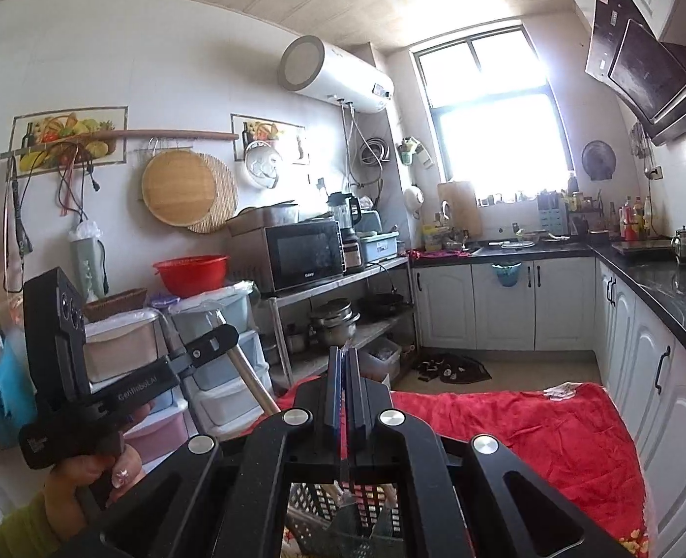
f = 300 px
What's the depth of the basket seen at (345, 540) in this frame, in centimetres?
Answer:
24.2 cm.
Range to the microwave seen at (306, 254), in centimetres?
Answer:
128.7 cm.
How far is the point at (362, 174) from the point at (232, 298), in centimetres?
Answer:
163.5 cm.
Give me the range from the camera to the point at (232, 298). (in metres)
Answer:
1.005 m.
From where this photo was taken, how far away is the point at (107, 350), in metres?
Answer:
0.685 m.
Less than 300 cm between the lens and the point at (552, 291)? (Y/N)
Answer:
Y.
